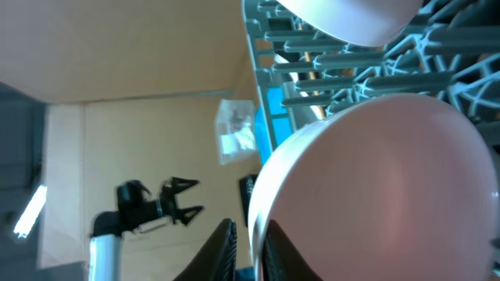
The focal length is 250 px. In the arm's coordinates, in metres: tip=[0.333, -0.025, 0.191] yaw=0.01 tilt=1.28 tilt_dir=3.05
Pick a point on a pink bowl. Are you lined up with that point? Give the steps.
Pink bowl: pixel (376, 190)
Going straight down, the gripper lands at: (475, 186)
Error right in the image: about -0.028 m
Error up in the image: about -0.013 m
Image right, in the arm's axes = (cos(yaw), sin(yaw)) = (cos(0.01), sin(0.01)) = (1.000, 0.010)
Image up, in the arm's axes = (-sin(yaw), cos(yaw)) = (-0.010, 1.000)
Move = error right * image right + error up * image up = -0.028 * (1.000, 0.010) + (-0.013) * (-0.010, 1.000) = (-0.028, -0.013) m
Target = tip + move = (0.333, -0.025) + (-0.028, -0.013) = (0.305, -0.038) m
Length of the move = sqrt((-0.028)^2 + (-0.013)^2) = 0.031 m
Lined up (within 0.02 m)? 0.031 >= 0.02, so no
